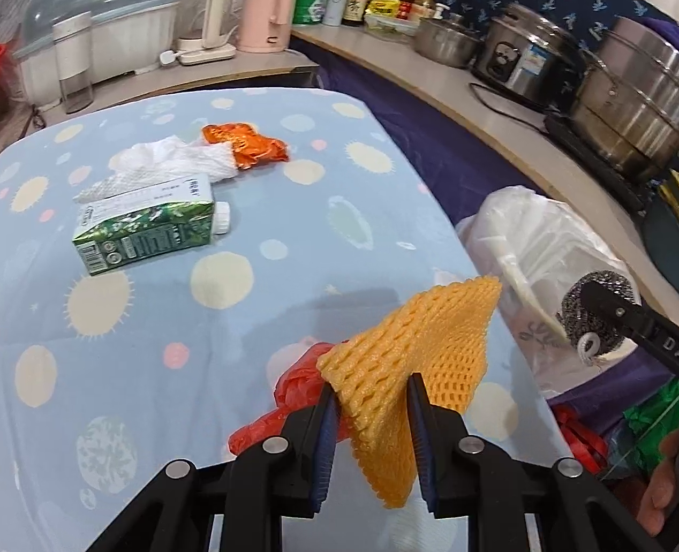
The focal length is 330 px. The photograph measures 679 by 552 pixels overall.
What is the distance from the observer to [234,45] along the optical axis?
0.699 meters

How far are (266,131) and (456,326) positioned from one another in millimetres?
339

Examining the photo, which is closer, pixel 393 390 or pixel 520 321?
pixel 393 390

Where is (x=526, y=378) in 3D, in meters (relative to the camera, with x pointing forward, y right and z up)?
(0.252, 0.167, -0.092)

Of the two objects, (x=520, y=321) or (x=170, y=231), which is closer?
(x=170, y=231)

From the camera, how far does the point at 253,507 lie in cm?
5.3

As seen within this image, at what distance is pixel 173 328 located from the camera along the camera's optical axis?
0.702ft

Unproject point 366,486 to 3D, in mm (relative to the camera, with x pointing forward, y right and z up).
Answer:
(176, 14, -131)

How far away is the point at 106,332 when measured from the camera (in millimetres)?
198

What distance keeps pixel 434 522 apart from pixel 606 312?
0.174 meters

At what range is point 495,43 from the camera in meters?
0.610

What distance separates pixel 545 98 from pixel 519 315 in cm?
73.3

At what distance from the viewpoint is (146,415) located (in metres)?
0.174

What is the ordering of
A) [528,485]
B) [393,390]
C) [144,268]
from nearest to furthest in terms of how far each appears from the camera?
1. [528,485]
2. [393,390]
3. [144,268]

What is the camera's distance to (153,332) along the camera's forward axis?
0.209 m

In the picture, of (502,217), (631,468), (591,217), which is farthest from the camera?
(631,468)

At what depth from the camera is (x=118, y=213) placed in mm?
208

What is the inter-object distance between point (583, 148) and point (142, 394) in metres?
0.757

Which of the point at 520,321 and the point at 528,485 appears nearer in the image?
the point at 528,485

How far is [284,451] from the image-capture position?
0.236 feet

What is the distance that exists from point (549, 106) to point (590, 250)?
0.591 m

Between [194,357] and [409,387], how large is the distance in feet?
0.521

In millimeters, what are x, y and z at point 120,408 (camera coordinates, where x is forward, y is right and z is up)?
(171, -149, -84)
